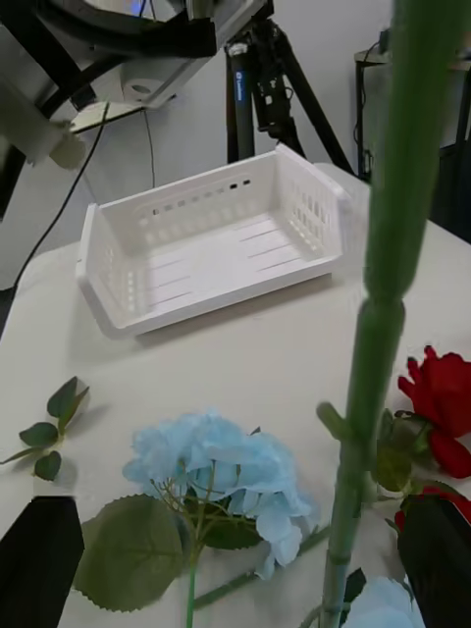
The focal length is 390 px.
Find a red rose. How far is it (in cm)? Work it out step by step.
Pixel: (444, 391)
Endpoints: (434, 350), (434, 423)
Size in pixels = 423 - 350 = 73 px
Real size ≈ 6.4 cm
Distance from the camera = focal length * real size / size in pixels = 390 * 6.4 / 73 = 34.2 cm
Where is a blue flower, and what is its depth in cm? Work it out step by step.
Pixel: (262, 478)
Endpoints: (158, 426), (300, 531)
Size in pixels = sqrt((300 - 158)^2 + (531 - 426)^2) = 177 px
Real size ≈ 13.9 cm
Distance from the camera = focal length * real size / size in pixels = 390 * 13.9 / 177 = 30.6 cm
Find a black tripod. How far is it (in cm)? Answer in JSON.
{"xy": [260, 62], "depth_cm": 84.3}
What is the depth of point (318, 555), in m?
0.298
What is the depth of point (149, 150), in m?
2.051
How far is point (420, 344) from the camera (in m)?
0.432
